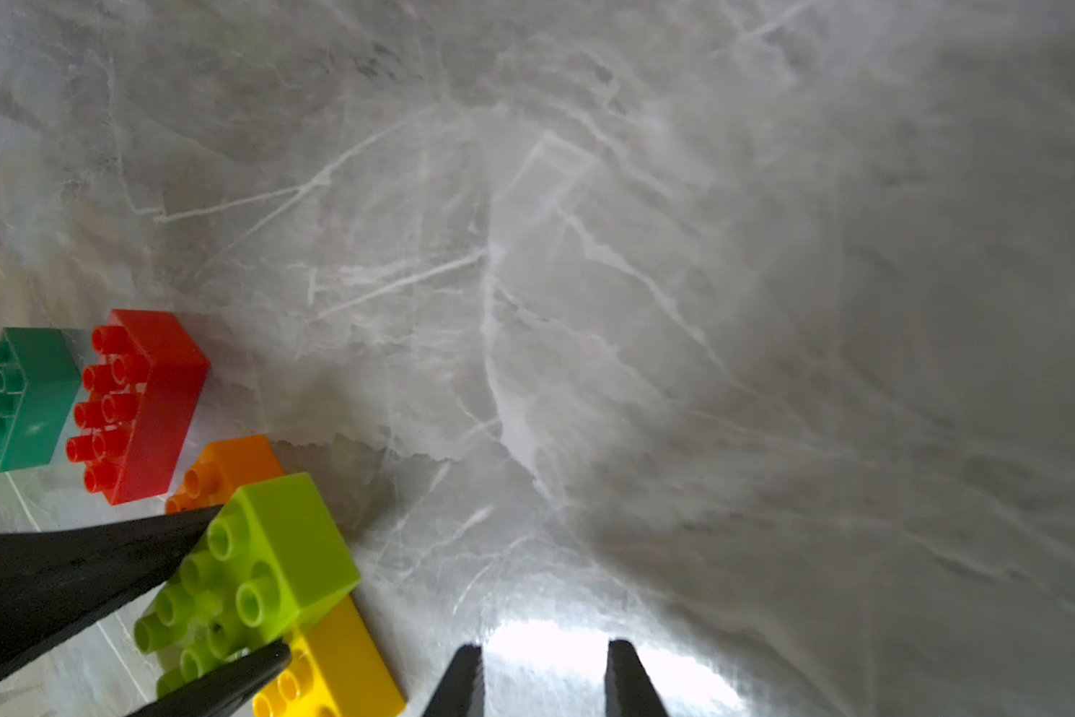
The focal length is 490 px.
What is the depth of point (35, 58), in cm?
22.4
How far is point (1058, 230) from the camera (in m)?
0.076
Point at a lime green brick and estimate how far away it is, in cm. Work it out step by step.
Location: (267, 570)
Edge pixels: (209, 525), (264, 644)
Apparent span = √((264 - 209)² + (644 - 525)²) = 131 px
Physical span ≈ 3.0 cm
Depth = focal length × physical span / apparent span = 490 × 3.0 / 131 = 11.2 cm
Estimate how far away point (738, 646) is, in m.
0.103
